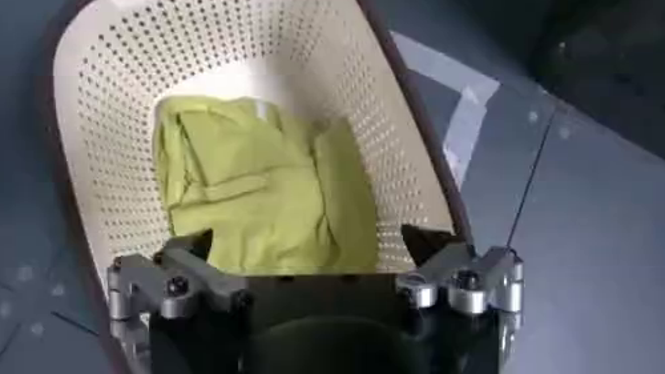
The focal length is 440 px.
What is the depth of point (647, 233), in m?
0.60
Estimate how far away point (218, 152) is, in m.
0.56
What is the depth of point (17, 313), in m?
0.54
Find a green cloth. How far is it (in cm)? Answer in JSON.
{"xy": [258, 184], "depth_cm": 53.8}
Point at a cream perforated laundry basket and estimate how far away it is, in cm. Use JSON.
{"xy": [253, 32], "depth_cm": 56.0}
